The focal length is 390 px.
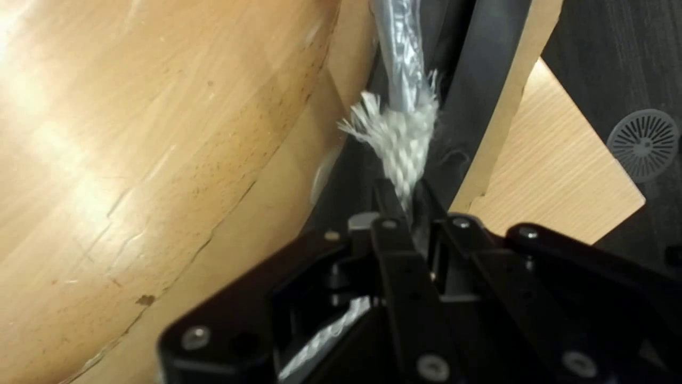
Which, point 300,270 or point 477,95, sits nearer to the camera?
point 300,270

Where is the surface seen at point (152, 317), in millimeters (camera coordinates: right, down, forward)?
(-116, 76, 239)

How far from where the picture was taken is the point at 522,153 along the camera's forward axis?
30.1 cm

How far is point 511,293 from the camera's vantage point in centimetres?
8.8

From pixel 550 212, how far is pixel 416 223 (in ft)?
0.697

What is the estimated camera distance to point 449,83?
211 mm

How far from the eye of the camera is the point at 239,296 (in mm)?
93

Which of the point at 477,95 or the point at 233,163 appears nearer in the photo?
the point at 477,95

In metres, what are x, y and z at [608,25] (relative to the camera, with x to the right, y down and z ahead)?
(0.753, -0.477, 1.112)

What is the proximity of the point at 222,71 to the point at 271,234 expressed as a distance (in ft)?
0.409

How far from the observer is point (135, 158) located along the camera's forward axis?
0.294 meters

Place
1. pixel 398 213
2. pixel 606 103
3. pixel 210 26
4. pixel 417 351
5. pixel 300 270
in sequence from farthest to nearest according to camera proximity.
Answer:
pixel 606 103 → pixel 210 26 → pixel 398 213 → pixel 300 270 → pixel 417 351

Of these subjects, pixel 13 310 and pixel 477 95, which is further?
pixel 13 310

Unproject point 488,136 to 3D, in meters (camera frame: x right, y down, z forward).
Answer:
(0.087, -0.034, 0.233)

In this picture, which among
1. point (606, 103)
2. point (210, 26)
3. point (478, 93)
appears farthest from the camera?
point (606, 103)

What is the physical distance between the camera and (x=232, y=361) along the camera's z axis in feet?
0.272

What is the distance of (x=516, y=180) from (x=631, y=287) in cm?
22.1

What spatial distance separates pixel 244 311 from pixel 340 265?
0.037 meters

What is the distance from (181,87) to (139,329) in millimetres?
165

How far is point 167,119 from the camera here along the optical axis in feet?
0.940

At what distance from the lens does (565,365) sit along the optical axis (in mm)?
67

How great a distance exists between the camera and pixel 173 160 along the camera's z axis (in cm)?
29.3

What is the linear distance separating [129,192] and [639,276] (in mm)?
312
